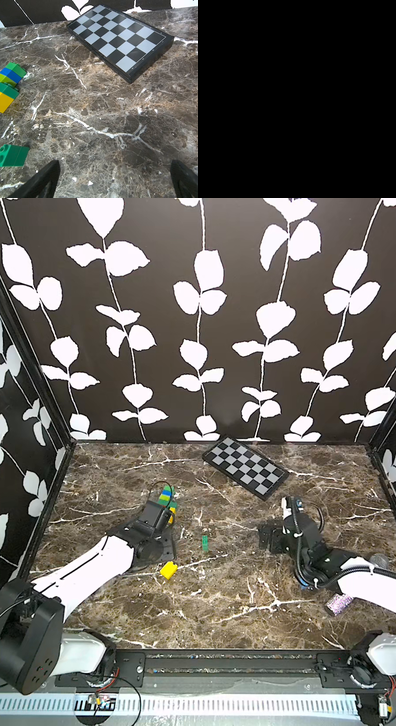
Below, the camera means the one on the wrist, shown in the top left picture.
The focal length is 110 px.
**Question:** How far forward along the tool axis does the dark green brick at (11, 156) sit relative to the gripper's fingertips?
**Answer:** 2.6 in.

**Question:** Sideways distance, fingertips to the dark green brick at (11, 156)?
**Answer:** Left 6.9 in.

